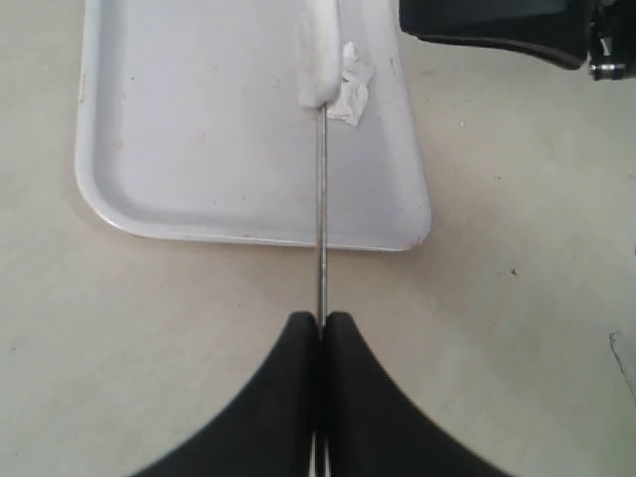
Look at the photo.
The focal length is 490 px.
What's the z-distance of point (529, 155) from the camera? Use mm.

Its depth is about 388mm.

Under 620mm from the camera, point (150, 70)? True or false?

True

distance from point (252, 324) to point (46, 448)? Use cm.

It's about 9.1cm.

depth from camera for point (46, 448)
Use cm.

17.5cm or so.

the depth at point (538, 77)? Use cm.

Roughly 44.0cm.

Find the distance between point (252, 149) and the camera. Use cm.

Depth: 26.2cm.

